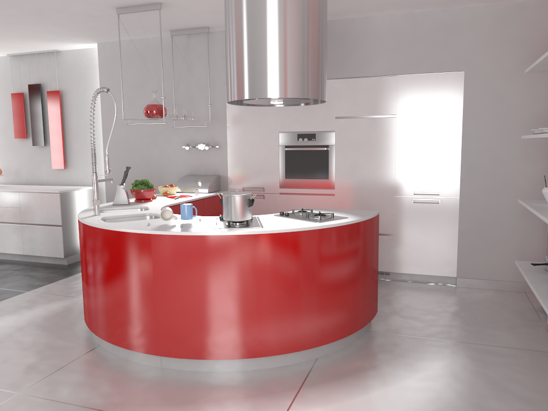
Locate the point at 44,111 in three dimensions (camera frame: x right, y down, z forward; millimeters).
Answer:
(-3013, -1234, 6236)

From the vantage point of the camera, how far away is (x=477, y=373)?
9.39ft

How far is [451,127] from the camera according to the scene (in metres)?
4.45

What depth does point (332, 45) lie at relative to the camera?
4.71 metres

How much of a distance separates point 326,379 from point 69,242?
398cm

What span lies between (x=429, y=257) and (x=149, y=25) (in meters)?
3.65

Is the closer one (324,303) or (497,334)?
(324,303)

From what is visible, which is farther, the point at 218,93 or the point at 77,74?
the point at 77,74

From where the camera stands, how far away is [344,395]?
2.63m

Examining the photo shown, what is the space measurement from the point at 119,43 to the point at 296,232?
261 cm

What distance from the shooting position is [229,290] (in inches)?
111

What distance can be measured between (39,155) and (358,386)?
17.7ft

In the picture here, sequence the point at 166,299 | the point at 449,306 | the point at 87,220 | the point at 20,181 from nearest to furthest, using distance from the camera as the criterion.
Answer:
the point at 166,299
the point at 87,220
the point at 449,306
the point at 20,181

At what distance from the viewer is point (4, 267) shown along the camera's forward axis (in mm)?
5512

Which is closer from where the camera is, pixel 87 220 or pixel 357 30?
pixel 87 220

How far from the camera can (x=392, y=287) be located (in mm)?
4606

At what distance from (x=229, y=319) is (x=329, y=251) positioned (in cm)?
75

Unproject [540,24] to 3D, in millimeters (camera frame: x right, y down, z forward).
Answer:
(2307, -1569, 4112)

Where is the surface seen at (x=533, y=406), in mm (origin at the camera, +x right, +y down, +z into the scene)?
(1362, 1058, 2493)

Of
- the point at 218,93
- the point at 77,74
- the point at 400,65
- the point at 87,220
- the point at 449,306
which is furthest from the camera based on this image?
the point at 77,74

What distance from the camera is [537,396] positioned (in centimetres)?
259

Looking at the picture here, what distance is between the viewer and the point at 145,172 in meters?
5.60

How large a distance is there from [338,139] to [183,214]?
2240 mm
